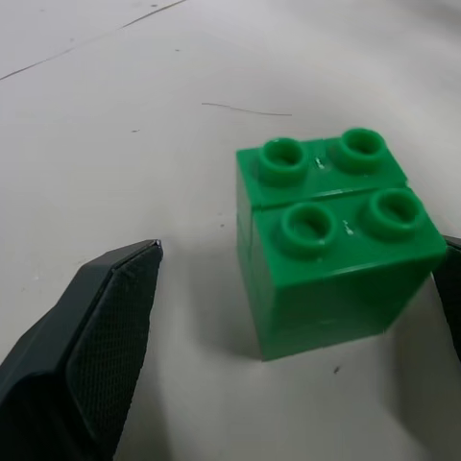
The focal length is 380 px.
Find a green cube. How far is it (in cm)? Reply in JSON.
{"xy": [339, 242], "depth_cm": 6.8}
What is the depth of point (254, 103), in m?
0.148
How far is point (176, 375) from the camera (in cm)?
8.5
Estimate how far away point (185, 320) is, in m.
0.094
